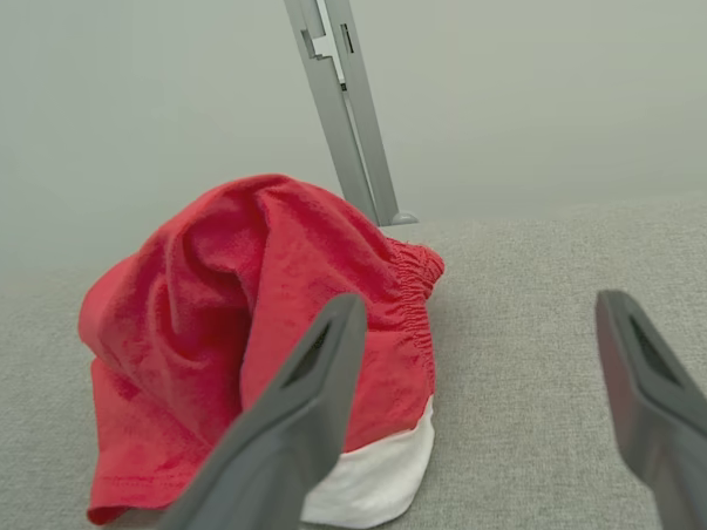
Estimate the distance from the camera to the shorts near (237, 338). Answer: Looks like 9.4 inches.
From the camera, how far is the point at (359, 35)? Answer: Close to 28.7 inches.
how far is it the point at (136, 330) to the shorts near (237, 338) Answer: Just about 1.5 inches.
The point at (643, 172) is how far from the camera? Answer: Roughly 28.5 inches.
How far into the scene is the point at (136, 330), counting from the camera? Answer: Looks like 9.4 inches.
How far do you reckon the point at (381, 285) is from the point at (359, 35)? Answer: The distance is about 22.2 inches.
What's the distance from my viewpoint to the point at (158, 286)? Answer: Somewhere near 9.0 inches.
How far off is the point at (271, 471) from whoever took this picture? Answer: I'd estimate 3.0 inches.
